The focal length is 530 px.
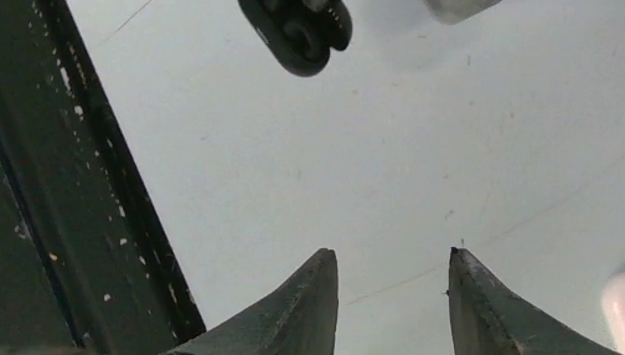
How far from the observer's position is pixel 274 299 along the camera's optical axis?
0.349 feet

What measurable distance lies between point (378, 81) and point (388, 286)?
0.144 meters

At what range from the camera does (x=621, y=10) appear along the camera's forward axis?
0.364 metres

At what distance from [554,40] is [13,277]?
1.336 feet

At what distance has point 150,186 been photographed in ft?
1.272

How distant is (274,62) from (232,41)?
3.3 centimetres

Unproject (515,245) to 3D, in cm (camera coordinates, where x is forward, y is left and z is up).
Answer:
(35.6, -14.2, -4.7)

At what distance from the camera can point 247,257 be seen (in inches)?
14.79

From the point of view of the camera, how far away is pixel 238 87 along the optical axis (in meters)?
0.388

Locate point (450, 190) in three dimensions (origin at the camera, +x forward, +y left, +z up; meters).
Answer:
(0.364, -0.097, -0.009)

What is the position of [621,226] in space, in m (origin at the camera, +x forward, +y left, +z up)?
(0.348, -0.219, -0.034)

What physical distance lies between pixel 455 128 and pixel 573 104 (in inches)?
3.44

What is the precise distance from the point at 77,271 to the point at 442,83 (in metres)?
0.280

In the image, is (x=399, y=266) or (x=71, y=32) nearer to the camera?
(x=399, y=266)

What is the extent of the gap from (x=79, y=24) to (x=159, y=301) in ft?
0.660

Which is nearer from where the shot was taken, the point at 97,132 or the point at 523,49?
the point at 523,49

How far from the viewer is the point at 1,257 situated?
387 mm

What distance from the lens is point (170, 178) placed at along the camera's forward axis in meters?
0.387

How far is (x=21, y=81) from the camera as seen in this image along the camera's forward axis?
401 millimetres

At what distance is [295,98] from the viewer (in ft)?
1.256

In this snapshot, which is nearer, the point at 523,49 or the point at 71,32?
the point at 523,49
